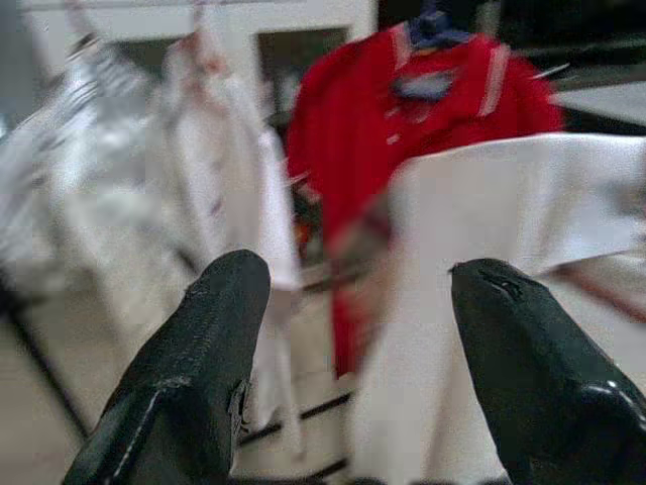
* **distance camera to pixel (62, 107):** 0.37 meters
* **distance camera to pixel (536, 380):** 0.06 meters
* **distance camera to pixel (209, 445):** 0.06 meters
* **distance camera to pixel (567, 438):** 0.06 meters
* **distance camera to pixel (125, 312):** 0.38 meters
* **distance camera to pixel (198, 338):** 0.06 meters
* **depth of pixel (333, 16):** 0.97 meters
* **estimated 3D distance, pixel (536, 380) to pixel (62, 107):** 0.44 meters
